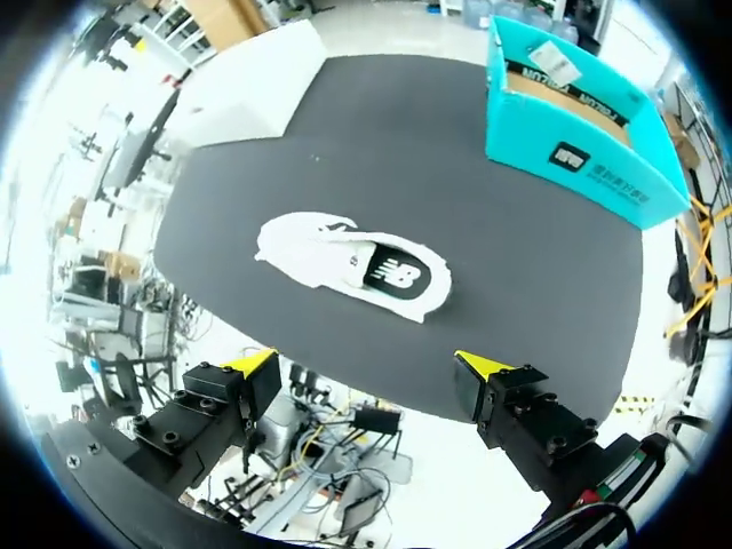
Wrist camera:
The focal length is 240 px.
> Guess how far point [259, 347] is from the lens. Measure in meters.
1.242 m.
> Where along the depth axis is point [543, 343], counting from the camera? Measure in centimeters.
28.0 cm.
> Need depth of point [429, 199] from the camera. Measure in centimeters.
35.0 cm.
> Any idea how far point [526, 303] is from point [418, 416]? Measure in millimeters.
882 mm.
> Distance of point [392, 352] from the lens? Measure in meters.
0.334 m.
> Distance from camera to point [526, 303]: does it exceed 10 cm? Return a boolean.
True
